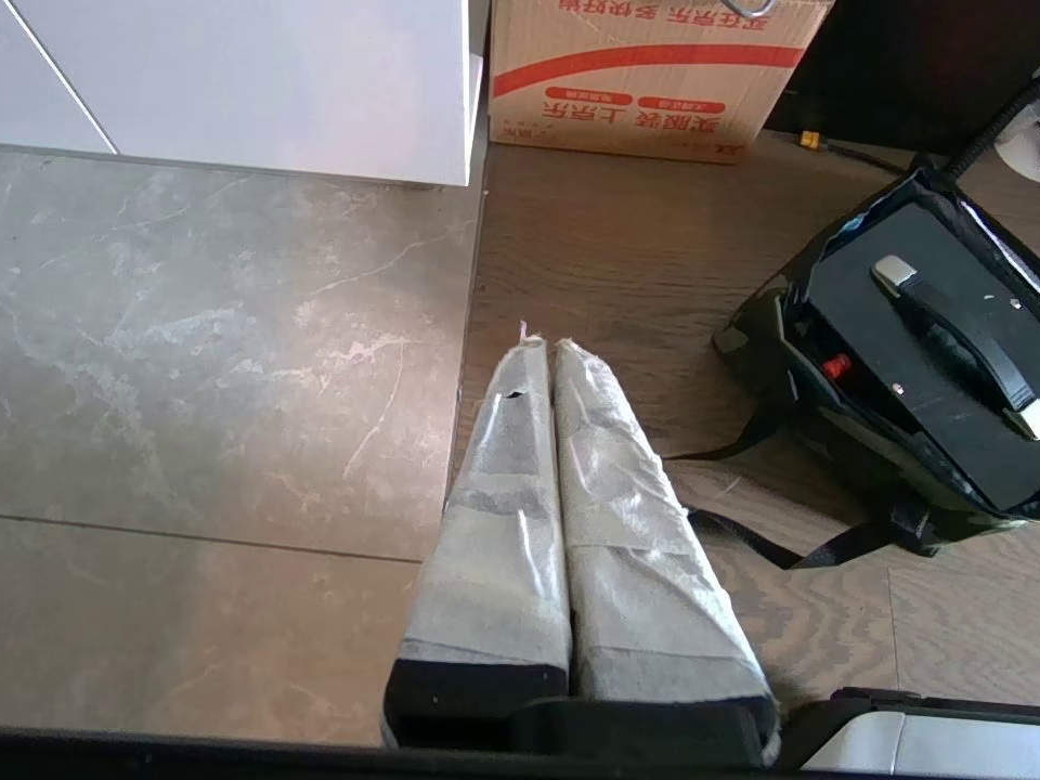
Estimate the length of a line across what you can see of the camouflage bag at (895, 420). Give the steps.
Physical size ≈ 27.5 cm
Opposite edges: (761, 286), (1005, 529)
Apparent size = sqrt((1005 - 761)^2 + (529 - 286)^2) = 344 px
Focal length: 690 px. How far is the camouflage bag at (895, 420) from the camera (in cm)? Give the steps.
Depth = focal length * physical size / apparent size = 690 * 27.5 / 344 = 55.2 cm
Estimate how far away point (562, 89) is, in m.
0.732
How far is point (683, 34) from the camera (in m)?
0.648
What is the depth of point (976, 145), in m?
0.811
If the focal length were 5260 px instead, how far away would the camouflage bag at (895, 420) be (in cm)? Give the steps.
Depth = focal length * physical size / apparent size = 5260 * 27.5 / 344 = 420.5 cm
